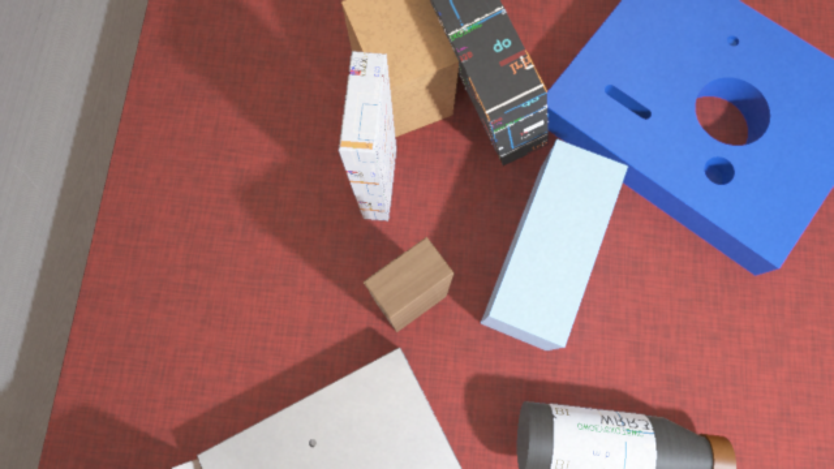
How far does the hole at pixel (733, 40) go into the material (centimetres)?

Around 0.4 centimetres.

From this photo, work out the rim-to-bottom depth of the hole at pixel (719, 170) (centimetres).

Around 1.7 centimetres.

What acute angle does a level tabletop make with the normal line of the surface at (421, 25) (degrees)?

Around 90 deg.

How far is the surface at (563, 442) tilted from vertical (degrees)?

Around 86 deg.

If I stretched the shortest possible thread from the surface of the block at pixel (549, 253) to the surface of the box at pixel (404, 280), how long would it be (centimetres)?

Around 3.0 centimetres.

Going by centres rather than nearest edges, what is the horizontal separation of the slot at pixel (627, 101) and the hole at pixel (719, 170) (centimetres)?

Around 7.9 centimetres.

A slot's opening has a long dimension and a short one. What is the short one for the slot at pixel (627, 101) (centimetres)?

Around 0.9 centimetres.

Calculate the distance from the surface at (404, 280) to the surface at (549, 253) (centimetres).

Around 10.5 centimetres.

